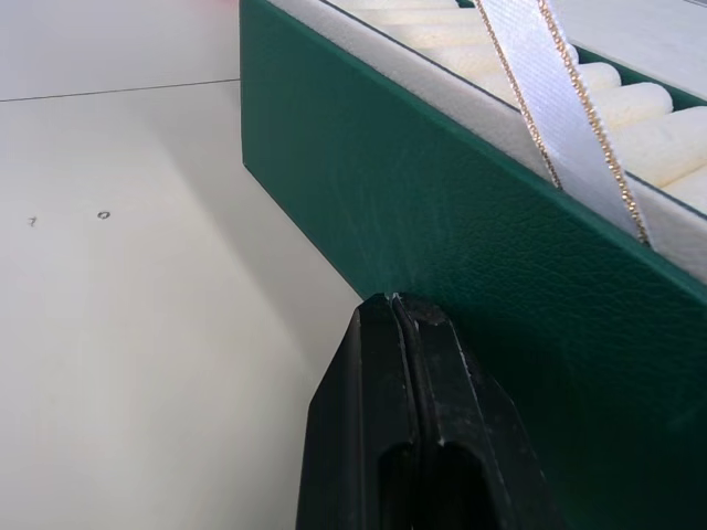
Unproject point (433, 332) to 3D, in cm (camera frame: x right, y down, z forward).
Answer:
(1.3, 1.2, 7.3)

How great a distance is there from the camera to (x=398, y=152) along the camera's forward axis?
8.8cm

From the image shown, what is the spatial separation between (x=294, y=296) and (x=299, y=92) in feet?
0.176

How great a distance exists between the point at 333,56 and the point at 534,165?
53mm

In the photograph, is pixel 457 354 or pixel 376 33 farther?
pixel 376 33

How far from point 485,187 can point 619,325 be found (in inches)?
1.14

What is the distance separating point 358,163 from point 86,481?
0.084 meters

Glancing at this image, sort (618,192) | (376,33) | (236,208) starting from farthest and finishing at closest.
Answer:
(236,208) > (376,33) > (618,192)

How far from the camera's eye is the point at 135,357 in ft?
0.332

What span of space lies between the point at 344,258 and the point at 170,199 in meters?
0.063

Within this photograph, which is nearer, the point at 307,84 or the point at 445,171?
the point at 445,171

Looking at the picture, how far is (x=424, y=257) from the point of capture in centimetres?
8.9

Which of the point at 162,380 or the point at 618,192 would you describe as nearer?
the point at 618,192

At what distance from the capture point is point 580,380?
69 millimetres

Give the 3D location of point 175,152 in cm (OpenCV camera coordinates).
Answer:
(-6.5, -4.0, 15.9)

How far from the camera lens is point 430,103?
0.081 m

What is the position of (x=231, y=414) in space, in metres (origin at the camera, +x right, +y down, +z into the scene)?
(-0.027, 0.033, 0.095)

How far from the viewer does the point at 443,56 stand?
0.313 feet

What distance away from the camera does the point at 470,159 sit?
0.074m

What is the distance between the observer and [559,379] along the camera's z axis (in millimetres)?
71

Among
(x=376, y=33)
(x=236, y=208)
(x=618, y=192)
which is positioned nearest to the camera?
(x=618, y=192)

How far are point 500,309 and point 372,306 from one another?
23mm

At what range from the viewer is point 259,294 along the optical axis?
118 millimetres
